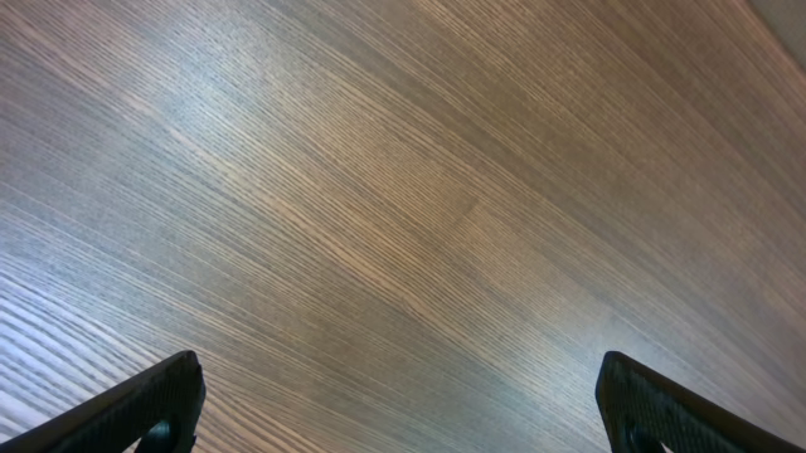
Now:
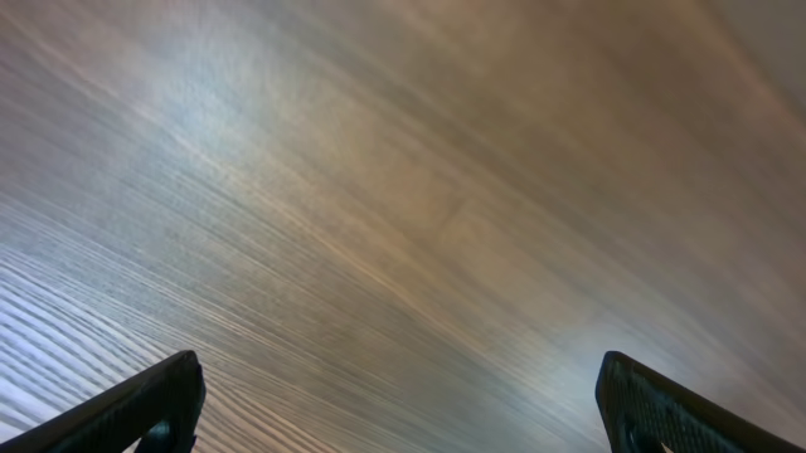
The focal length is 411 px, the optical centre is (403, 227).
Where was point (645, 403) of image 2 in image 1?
on the gripper
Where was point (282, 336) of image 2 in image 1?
[284, 342]
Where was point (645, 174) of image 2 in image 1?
[668, 173]
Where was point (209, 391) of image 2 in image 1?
[208, 398]
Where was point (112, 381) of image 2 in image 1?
[106, 387]
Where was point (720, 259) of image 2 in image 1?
[744, 263]
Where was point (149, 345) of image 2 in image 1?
[144, 350]
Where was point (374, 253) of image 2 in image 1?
[381, 255]
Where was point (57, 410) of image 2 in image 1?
[49, 416]
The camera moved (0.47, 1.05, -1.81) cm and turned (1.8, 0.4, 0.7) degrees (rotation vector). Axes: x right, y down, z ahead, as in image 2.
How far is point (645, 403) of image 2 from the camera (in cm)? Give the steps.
Same point in image 1: it moves with the camera, so can't triangulate
Depth by eye: about 7.7 cm
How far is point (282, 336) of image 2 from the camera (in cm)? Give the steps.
Same point in image 1: (284, 342)
Lens distortion: small
Corrected for the turn = (284, 342) rotated by (-1.8, -0.4, -0.7) degrees = (281, 358)
Parallax in y = 358 - 336 = 22 px
Pixels from centre = 358 - 227 = 131 px
Depth = (focal length * move down - pixels from centre * move ahead) / parallax = (411 * 1.05 - 131 * (-1.81)) / 22 = (431.55 - (-237.11)) / 22 = 668.66 / 22 = 30.4 cm
